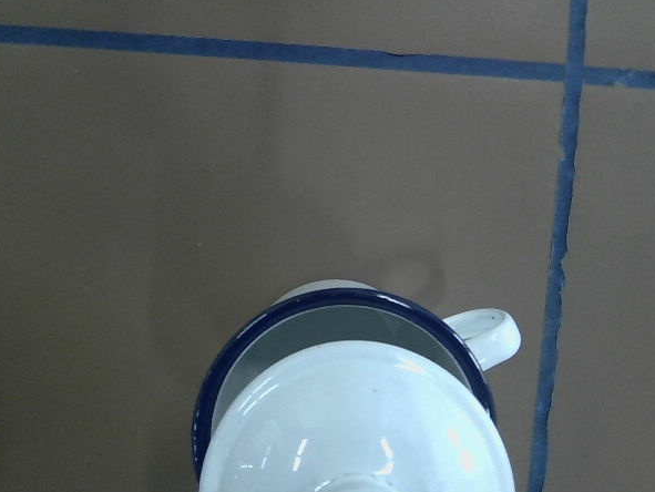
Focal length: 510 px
depth of the spot at (320, 100)
Answer in a sentence.
Answer: The camera's distance to the spot at (320, 100) comes out to 28.4 cm.
depth of the spot at (542, 188)
Answer in a sentence.
Answer: The camera's distance to the spot at (542, 188) comes out to 28.6 cm.
depth of the spot at (493, 23)
Answer in a sentence.
Answer: The camera's distance to the spot at (493, 23) comes out to 28.3 cm.
depth of the spot at (431, 227)
Answer in a sentence.
Answer: The camera's distance to the spot at (431, 227) comes out to 28.6 cm.
depth of the spot at (120, 208)
Answer in a sentence.
Answer: The camera's distance to the spot at (120, 208) comes out to 28.4 cm.
depth of the spot at (509, 62)
Answer in a sentence.
Answer: The camera's distance to the spot at (509, 62) comes out to 28.4 cm.
What's the camera depth reading for the spot at (331, 414)? Answer in a sentence.
Answer: In camera coordinates, the spot at (331, 414) has a depth of 14.1 cm.
